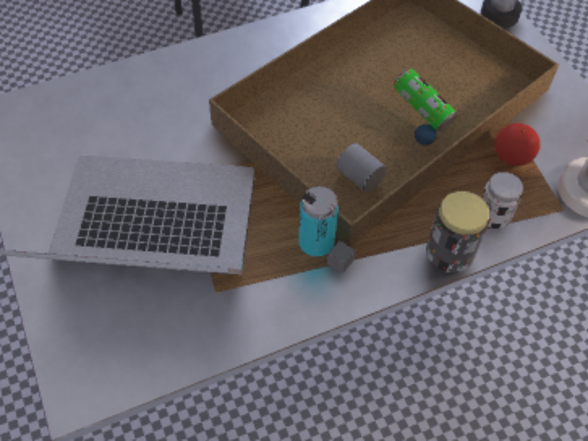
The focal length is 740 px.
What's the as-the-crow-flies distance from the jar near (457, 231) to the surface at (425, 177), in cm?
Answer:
20 cm
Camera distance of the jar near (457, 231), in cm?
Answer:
124 cm
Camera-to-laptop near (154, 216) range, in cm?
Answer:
138 cm
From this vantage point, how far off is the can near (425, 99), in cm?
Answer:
145 cm
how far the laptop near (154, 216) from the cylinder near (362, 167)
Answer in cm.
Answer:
40 cm
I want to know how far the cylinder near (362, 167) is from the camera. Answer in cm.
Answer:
139 cm
